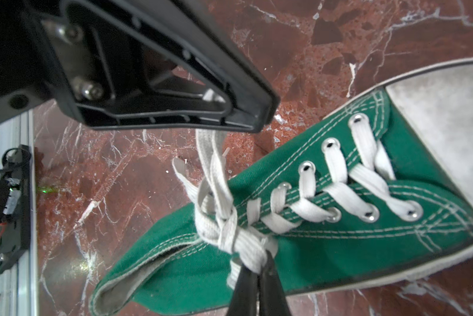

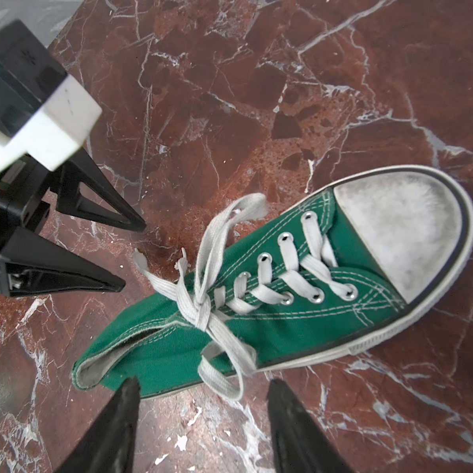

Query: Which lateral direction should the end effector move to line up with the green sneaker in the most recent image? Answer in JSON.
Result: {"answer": "right"}
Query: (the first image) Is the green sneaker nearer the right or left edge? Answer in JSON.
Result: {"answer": "right"}
